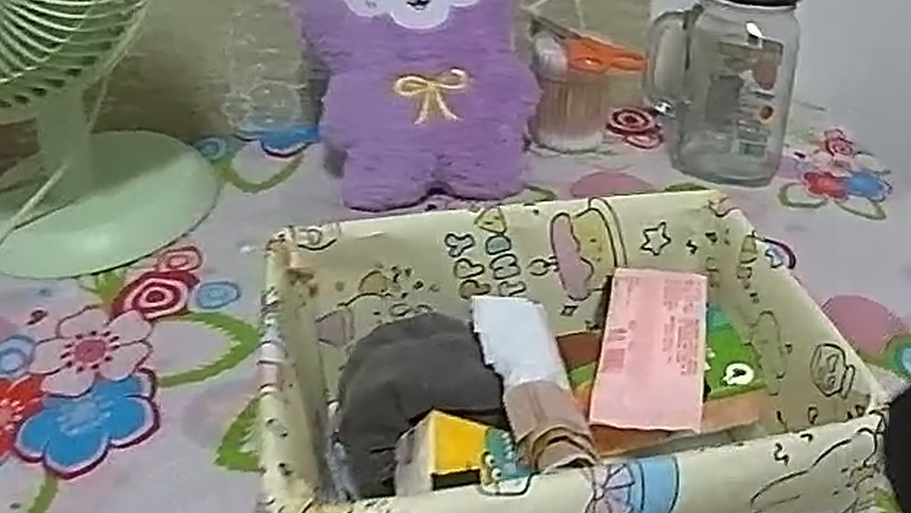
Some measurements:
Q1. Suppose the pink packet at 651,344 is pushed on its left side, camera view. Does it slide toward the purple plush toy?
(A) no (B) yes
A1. A

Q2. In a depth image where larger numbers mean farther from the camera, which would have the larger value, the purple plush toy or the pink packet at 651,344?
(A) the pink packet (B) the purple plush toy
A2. B

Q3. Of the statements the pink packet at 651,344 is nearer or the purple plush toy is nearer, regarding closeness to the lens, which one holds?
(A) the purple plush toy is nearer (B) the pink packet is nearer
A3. B

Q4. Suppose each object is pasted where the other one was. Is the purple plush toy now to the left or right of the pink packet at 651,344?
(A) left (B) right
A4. B

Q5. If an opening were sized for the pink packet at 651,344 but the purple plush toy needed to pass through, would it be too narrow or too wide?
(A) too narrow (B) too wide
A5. A

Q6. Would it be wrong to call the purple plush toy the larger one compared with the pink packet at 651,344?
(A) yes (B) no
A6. B

